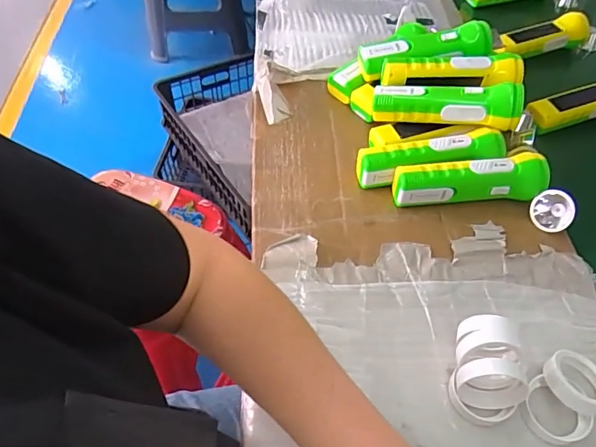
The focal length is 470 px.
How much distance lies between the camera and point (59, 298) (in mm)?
207

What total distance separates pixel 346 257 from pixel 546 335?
0.634 ft

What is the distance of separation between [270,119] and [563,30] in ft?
1.379

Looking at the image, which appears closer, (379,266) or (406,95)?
(379,266)

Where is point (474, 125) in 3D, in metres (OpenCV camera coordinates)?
(0.189, -0.104, 0.495)

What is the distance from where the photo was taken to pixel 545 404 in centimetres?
35.6

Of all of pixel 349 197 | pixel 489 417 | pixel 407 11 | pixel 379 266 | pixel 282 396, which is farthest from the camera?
pixel 407 11

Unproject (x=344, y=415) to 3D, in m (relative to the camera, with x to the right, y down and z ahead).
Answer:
(0.029, 0.117, 0.280)

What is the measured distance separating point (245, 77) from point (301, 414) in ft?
4.162

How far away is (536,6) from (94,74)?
63.49 inches

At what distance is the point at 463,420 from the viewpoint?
13.97 inches

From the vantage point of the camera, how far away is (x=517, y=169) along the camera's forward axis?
461 mm

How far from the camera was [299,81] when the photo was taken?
0.617 meters

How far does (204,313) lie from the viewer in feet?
1.017

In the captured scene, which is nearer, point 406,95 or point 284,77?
point 406,95

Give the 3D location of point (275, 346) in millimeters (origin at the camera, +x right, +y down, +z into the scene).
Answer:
(-14, 80, 302)

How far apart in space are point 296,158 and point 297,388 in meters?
0.308

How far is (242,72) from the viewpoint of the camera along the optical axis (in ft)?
4.600

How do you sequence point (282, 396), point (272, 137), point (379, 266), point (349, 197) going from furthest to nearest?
point (272, 137), point (349, 197), point (379, 266), point (282, 396)

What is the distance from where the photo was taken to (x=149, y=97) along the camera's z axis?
181.3 cm

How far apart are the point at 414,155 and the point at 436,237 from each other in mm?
90

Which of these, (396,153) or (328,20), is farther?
(328,20)

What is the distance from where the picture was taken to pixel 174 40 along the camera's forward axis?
1627 millimetres
